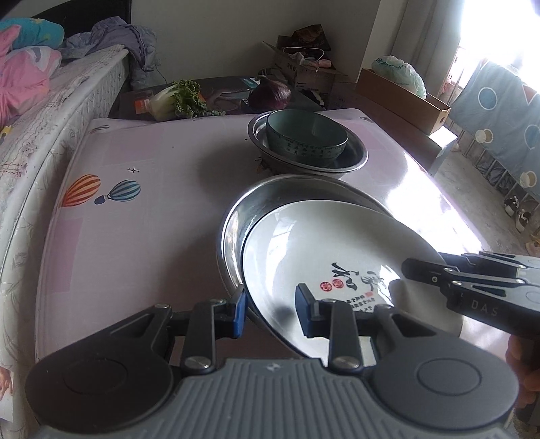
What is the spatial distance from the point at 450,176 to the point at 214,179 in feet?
6.064

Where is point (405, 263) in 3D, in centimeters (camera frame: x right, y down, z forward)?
(11.4, 2.9, 19.3)

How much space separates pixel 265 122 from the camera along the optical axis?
1.141ft

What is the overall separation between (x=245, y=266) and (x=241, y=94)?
2.111 ft

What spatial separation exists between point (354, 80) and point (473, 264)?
1.504 meters

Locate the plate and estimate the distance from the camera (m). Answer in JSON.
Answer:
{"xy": [338, 250], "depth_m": 0.208}

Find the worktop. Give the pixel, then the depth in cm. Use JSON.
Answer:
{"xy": [152, 216], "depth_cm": 25.6}

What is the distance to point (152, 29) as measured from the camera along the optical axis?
3.635 feet

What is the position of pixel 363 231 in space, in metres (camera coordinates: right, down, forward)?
(0.083, 0.002, 0.219)

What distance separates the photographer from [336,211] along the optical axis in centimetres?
22.2

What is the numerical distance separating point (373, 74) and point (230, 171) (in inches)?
35.27

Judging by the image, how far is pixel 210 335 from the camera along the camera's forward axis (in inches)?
2.89

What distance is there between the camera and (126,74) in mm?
1080

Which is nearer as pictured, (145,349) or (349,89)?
(145,349)

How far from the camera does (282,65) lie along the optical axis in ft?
4.882

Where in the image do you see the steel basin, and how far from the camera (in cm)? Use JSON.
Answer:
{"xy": [233, 233], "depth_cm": 20.2}

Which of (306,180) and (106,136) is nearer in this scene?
(306,180)

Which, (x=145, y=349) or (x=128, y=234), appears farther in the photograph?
(x=128, y=234)

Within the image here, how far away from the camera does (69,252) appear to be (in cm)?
20.6

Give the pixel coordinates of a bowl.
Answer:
[304,141]

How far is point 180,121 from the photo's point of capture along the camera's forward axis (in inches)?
15.75
